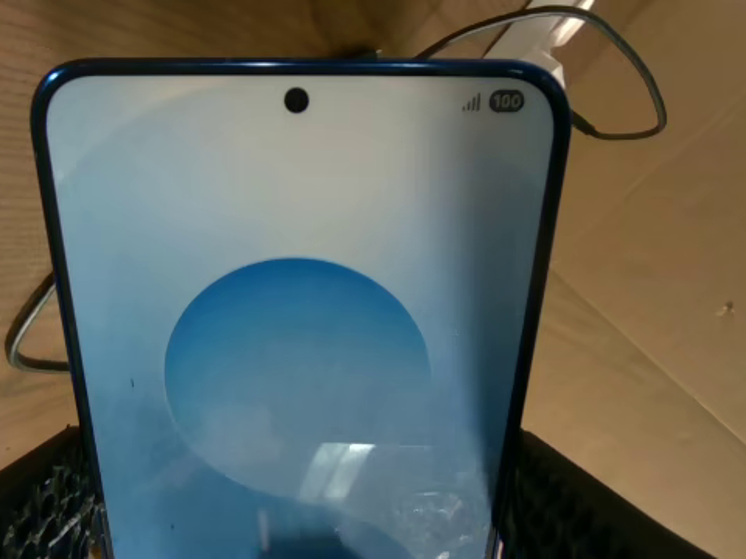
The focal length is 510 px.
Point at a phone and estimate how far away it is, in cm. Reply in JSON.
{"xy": [302, 207], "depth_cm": 7.3}
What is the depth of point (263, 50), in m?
0.203
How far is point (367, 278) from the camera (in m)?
0.076
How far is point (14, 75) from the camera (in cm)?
13.6
